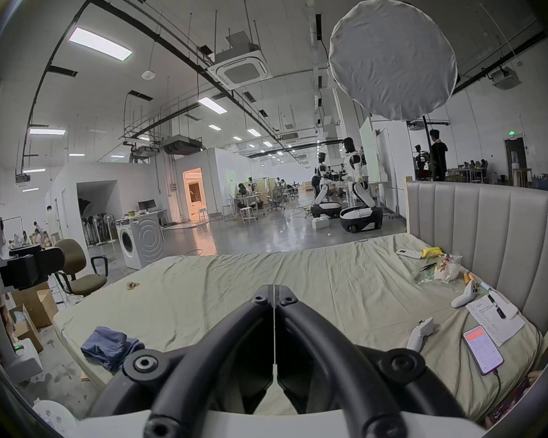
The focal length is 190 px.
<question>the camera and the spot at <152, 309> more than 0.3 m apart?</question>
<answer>Yes</answer>
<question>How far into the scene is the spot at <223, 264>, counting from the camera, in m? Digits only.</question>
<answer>1.143</answer>
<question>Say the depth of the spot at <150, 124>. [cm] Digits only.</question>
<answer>549.0</answer>
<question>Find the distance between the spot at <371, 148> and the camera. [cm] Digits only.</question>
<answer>362.1</answer>
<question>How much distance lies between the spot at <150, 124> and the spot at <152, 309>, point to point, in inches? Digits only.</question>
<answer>297.2</answer>
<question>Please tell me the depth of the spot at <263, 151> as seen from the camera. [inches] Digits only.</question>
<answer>277.8</answer>
